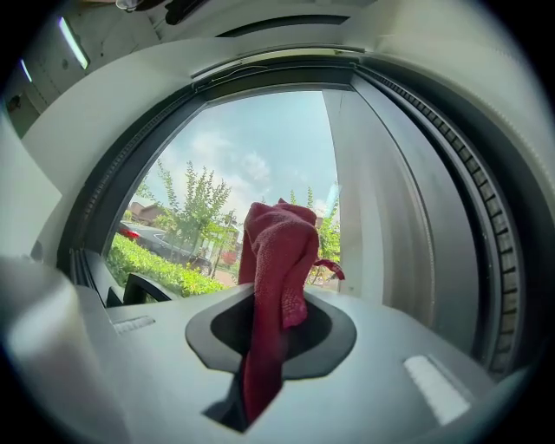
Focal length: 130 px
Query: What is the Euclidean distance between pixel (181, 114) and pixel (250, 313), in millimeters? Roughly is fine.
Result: 680
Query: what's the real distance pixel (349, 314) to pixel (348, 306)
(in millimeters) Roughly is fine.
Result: 6
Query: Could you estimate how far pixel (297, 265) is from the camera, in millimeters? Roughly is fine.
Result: 85
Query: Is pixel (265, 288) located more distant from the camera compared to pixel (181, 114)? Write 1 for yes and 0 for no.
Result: 0
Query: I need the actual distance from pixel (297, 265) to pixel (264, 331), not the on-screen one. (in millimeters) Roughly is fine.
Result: 49
